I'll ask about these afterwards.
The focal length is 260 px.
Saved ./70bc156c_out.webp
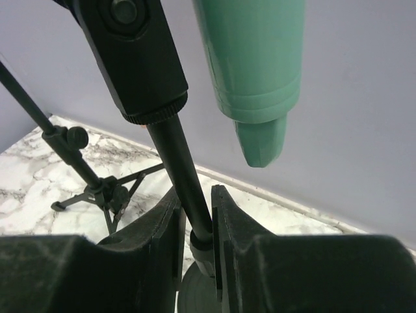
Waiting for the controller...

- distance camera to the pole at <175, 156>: 10.2 centimeters
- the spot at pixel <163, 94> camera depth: 8.1 centimeters
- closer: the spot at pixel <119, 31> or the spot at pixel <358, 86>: The spot at pixel <119, 31>
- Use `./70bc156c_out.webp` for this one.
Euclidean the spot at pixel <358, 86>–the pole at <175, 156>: 15.0 centimeters
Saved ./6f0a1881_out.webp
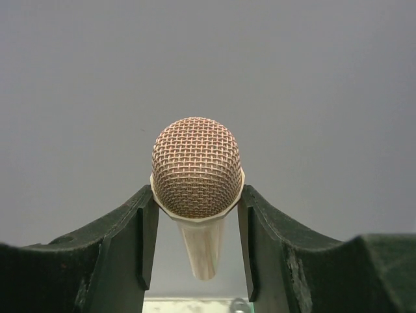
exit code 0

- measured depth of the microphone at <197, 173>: 11.2 centimeters
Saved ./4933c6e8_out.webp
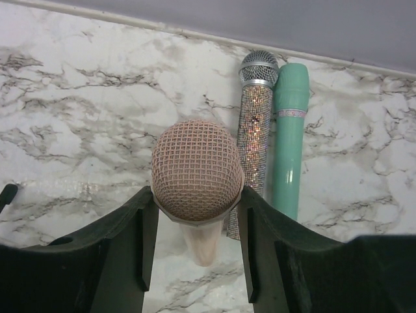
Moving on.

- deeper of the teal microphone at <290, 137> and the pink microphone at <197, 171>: The teal microphone
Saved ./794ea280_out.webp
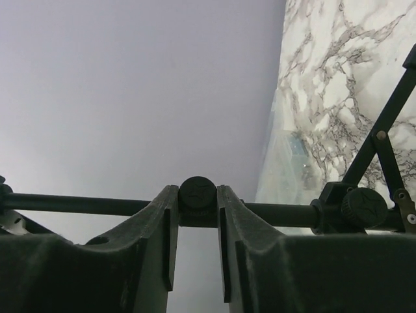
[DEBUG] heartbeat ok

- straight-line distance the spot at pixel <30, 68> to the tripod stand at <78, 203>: 60.4 centimeters
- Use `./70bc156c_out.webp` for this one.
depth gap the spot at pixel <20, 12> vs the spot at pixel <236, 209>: 25.9 centimeters
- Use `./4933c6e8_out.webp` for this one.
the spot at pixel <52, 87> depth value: 31.3 centimeters
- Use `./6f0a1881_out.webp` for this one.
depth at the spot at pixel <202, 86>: 50.6 centimeters
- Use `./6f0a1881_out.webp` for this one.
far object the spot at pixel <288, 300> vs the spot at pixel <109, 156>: The spot at pixel <109, 156>
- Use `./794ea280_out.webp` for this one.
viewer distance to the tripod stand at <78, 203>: 15.9 centimeters
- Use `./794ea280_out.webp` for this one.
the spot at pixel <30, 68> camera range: 59.6 centimeters
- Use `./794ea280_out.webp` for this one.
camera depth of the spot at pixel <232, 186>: 64.1 centimeters
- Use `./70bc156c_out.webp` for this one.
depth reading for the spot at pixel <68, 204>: 35.5 centimeters
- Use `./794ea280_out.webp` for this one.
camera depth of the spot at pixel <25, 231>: 29.0 centimeters
